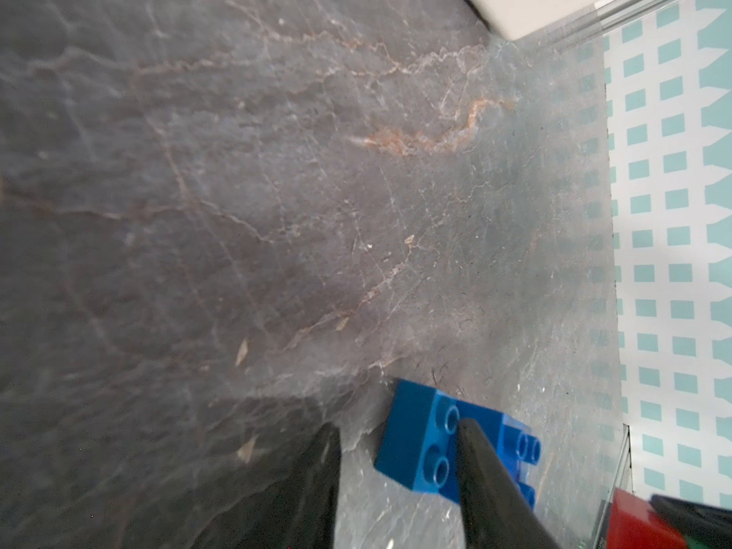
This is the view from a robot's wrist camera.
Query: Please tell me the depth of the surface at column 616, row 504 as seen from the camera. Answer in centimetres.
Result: Around 11.9 centimetres.
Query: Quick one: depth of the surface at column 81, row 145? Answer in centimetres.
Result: 6.6 centimetres or so.
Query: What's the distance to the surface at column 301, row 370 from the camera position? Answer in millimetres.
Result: Around 98 millimetres.
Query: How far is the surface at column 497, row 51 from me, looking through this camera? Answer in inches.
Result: Close to 7.9 inches.
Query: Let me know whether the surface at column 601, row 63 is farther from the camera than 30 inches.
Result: No
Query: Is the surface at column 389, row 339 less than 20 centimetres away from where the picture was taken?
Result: Yes
